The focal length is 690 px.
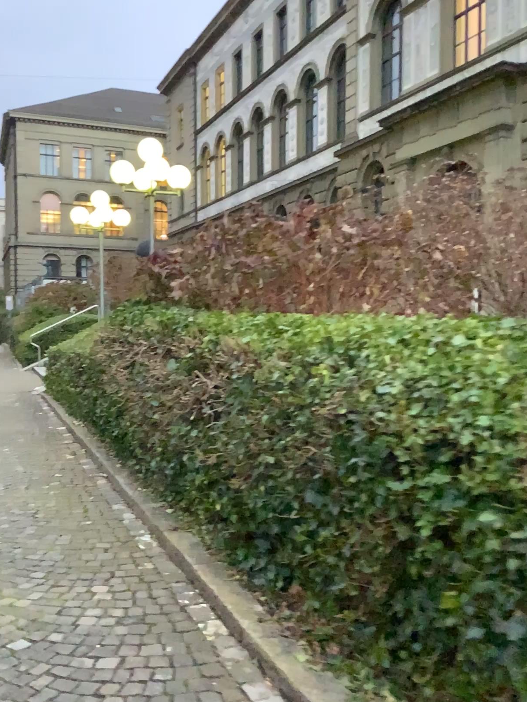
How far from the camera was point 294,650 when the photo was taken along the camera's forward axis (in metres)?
2.84

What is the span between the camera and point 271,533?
11.4ft

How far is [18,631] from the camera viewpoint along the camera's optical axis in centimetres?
323

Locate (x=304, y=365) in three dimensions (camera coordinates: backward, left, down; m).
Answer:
(-3.33, -0.20, 0.07)

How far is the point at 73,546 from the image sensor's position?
14.3ft

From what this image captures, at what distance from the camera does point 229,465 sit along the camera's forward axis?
3.74 metres

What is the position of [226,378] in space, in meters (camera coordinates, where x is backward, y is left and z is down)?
(-4.07, 0.22, 0.16)

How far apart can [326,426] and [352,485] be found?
32cm

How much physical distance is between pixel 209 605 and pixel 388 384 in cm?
155

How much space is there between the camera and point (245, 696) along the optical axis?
2637 mm

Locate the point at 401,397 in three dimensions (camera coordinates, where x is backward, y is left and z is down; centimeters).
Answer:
(-256, -52, 18)

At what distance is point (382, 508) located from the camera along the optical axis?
256cm

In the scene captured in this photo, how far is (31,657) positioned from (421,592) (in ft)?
5.58

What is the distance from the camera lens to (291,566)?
11.1 ft

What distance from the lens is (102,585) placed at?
12.3 ft
